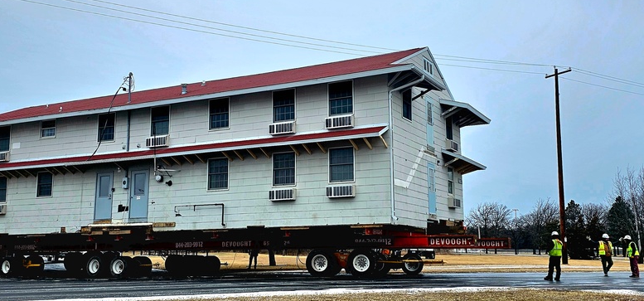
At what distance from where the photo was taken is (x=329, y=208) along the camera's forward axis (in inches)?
939

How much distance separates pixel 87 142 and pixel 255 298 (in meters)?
18.0

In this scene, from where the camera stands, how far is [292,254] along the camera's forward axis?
175ft

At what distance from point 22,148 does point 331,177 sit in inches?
615

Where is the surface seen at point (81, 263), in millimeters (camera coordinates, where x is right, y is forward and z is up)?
(-9758, 27908, -4575)

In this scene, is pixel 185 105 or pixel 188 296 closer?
pixel 188 296

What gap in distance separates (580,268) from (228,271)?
58.1 feet

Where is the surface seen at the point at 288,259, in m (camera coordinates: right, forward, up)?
(-2.22, 46.32, -7.31)

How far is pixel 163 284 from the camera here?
67.3 feet

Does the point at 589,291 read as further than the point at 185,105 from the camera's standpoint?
No

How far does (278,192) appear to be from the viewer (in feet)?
81.0

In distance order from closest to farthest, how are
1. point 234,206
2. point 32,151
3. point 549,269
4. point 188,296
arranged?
point 188,296 → point 549,269 → point 234,206 → point 32,151

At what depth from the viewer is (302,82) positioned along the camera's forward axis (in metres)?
24.9

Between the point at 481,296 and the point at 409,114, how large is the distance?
39.9 ft

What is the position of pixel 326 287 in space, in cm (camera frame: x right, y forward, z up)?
(11, 1791, -353)

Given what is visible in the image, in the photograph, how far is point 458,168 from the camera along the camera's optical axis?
30.0 m

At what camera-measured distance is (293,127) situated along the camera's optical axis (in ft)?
83.0

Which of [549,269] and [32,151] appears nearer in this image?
[549,269]

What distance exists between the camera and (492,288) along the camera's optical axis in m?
17.0

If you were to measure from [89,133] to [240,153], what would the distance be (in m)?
8.14

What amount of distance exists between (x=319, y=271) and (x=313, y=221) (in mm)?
1712

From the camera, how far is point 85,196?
94.8ft

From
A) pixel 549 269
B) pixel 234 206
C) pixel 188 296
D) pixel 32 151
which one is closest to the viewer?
pixel 188 296
